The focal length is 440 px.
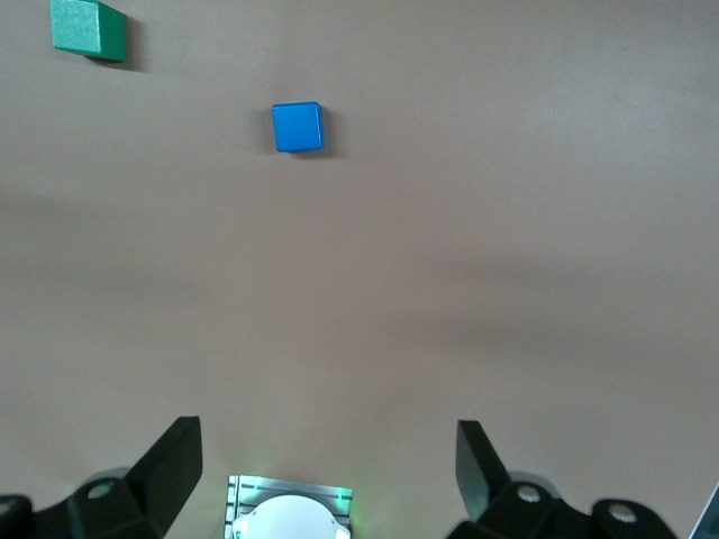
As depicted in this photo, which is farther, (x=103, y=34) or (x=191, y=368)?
(x=191, y=368)

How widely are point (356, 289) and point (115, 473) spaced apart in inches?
18.97

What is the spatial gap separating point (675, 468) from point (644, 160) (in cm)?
49.6

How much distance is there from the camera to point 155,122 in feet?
1.687

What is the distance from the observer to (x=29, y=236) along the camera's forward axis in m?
0.553

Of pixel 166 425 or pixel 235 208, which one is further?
pixel 166 425

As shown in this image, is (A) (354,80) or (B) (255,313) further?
(B) (255,313)

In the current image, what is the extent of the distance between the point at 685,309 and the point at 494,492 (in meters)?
0.638

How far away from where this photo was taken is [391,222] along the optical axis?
1.820ft

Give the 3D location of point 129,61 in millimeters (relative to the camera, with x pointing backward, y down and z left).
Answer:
(-494, -241, 267)

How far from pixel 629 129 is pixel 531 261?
0.195 meters

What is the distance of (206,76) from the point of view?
19.67 inches

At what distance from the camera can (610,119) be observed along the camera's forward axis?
0.520 meters

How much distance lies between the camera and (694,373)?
2.064 ft

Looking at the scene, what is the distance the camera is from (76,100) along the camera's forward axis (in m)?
0.505

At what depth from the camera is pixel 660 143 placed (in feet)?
1.735

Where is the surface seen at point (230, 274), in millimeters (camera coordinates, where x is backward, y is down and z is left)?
(-573, 4, 173)
